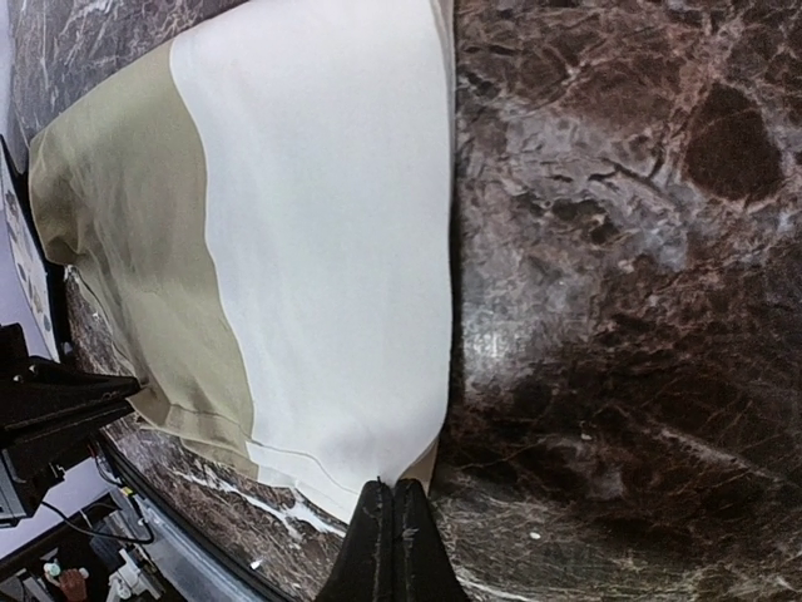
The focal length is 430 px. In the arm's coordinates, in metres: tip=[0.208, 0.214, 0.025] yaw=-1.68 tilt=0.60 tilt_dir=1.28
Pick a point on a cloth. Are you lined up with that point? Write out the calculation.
Cloth: at (243, 195)
Going straight down, the gripper lands at: (426, 480)
Gap right in the picture ~ -0.054 m
Gap up in the picture ~ 0.072 m
Picture right, in the arm's axes = (cos(yaw), sin(yaw)) = (cos(-1.68), sin(-1.68)) = (-0.109, -0.994)
Picture up, in the arm's axes = (-sin(yaw), cos(yaw)) = (0.994, -0.109)
Move = gap right * picture right + gap up * picture up = -0.054 * (-0.109, -0.994) + 0.072 * (0.994, -0.109) = (0.077, 0.046) m
New position = tip + move = (0.208, 0.214) + (0.077, 0.046) = (0.285, 0.260) m
Length of the move = sqrt(0.077**2 + 0.046**2) = 0.090 m
Lined up (within 0.02 m)? 0.090 >= 0.02, so no
